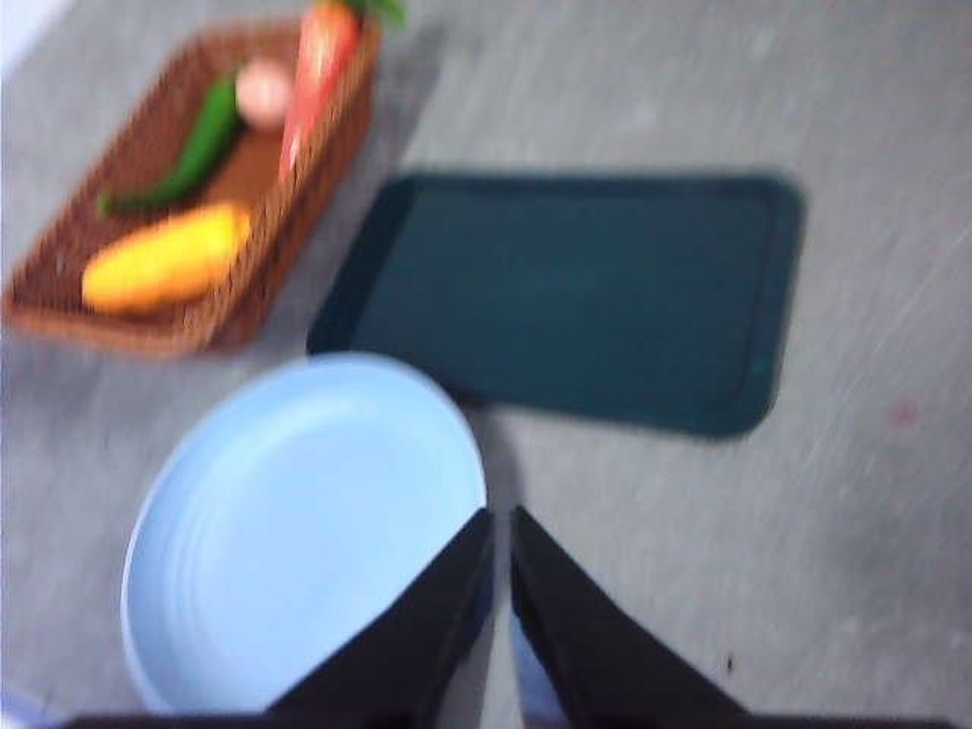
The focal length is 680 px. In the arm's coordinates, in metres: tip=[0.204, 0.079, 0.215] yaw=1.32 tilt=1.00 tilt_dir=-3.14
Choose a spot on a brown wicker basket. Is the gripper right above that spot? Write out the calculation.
Brown wicker basket: pixel (93, 327)
Spot straight below the gripper: (668, 685)
Error right in the image ≈ -0.294 m
Error up in the image ≈ 0.192 m
Image right, in the arm's axes = (cos(yaw), sin(yaw)) = (cos(1.32), sin(1.32)) = (0.248, 0.969)
Image up, in the arm's axes = (-sin(yaw), cos(yaw)) = (-0.969, 0.248)
Move = error right * image right + error up * image up = -0.294 * (0.248, 0.969) + 0.192 * (-0.969, 0.248) = (-0.259, -0.237) m
New position = tip + move = (0.204, 0.079) + (-0.259, -0.237) = (-0.055, -0.158) m
Distance to move = sqrt((-0.259)^2 + (-0.237)^2) = 0.351 m
Lined up (within 0.02 m)? 0.351 >= 0.02, so no
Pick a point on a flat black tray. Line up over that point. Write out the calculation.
Flat black tray: pixel (570, 298)
Spot straight below the gripper: (668, 685)
Error right in the image ≈ -0.026 m
Error up in the image ≈ 0.195 m
Image right, in the arm's axes = (cos(yaw), sin(yaw)) = (cos(1.32), sin(1.32)) = (0.248, 0.969)
Image up, in the arm's axes = (-sin(yaw), cos(yaw)) = (-0.969, 0.248)
Move = error right * image right + error up * image up = -0.026 * (0.248, 0.969) + 0.195 * (-0.969, 0.248) = (-0.195, 0.023) m
New position = tip + move = (0.204, 0.079) + (-0.195, 0.023) = (0.009, 0.102) m
Distance to move = sqrt((-0.195)^2 + 0.023^2) = 0.196 m
Lined up to begin with (within 0.02 m)? 0.196 >= 0.02, so no
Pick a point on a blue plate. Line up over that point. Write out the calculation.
Blue plate: pixel (304, 524)
Spot straight below the gripper: (668, 685)
Error right in the image ≈ -0.178 m
Error up in the image ≈ 0.083 m
Image right, in the arm's axes = (cos(yaw), sin(yaw)) = (cos(1.32), sin(1.32)) = (0.248, 0.969)
Image up, in the arm's axes = (-sin(yaw), cos(yaw)) = (-0.969, 0.248)
Move = error right * image right + error up * image up = -0.178 * (0.248, 0.969) + 0.083 * (-0.969, 0.248) = (-0.125, -0.152) m
New position = tip + move = (0.204, 0.079) + (-0.125, -0.152) = (0.079, -0.073) m
Distance to move = sqrt((-0.125)^2 + (-0.152)^2) = 0.197 m
Lined up to begin with (within 0.02 m)? 0.197 >= 0.02, so no
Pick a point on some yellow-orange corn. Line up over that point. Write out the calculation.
Yellow-orange corn: pixel (166, 260)
Spot straight below the gripper: (668, 685)
Error right in the image ≈ -0.272 m
Error up in the image ≈ 0.248 m
Image right, in the arm's axes = (cos(yaw), sin(yaw)) = (cos(1.32), sin(1.32)) = (0.248, 0.969)
Image up, in the arm's axes = (-sin(yaw), cos(yaw)) = (-0.969, 0.248)
Move = error right * image right + error up * image up = -0.272 * (0.248, 0.969) + 0.248 * (-0.969, 0.248) = (-0.308, -0.202) m
New position = tip + move = (0.204, 0.079) + (-0.308, -0.202) = (-0.104, -0.123) m
Distance to move = sqrt((-0.308)^2 + (-0.202)^2) = 0.368 m
Lined up to begin with (within 0.02 m)? 0.368 >= 0.02, so no
